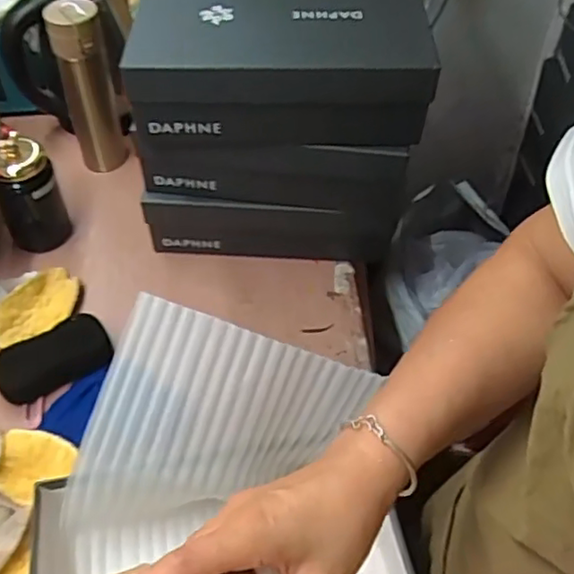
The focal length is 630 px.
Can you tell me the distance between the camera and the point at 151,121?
625 millimetres

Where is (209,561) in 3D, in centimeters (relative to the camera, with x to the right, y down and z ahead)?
(-3.9, 13.7, 32.5)

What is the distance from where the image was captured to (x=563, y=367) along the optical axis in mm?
319

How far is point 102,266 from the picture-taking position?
800mm

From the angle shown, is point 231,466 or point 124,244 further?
point 124,244

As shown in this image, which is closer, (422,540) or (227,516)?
(227,516)

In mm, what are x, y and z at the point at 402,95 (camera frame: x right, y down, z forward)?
(109, -183, 599)

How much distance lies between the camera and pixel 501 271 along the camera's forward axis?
0.427m

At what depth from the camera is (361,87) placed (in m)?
0.592

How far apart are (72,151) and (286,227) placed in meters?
0.366

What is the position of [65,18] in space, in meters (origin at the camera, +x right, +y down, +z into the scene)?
(-0.262, -0.318, 0.718)

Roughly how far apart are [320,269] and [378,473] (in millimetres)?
471

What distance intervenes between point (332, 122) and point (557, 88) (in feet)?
1.544

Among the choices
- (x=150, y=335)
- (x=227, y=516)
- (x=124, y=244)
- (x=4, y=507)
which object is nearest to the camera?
(x=227, y=516)

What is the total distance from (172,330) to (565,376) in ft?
1.039

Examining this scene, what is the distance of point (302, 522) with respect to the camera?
34.3 centimetres

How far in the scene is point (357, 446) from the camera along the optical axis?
14.78 inches

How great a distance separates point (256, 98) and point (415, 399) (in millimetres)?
342

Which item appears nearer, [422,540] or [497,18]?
[422,540]

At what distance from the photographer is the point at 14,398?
2.194 feet

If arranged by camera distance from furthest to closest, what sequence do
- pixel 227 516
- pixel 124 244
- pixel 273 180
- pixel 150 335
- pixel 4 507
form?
pixel 124 244 > pixel 273 180 > pixel 4 507 > pixel 150 335 > pixel 227 516

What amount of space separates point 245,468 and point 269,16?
0.437 m

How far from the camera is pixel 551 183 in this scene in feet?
1.274
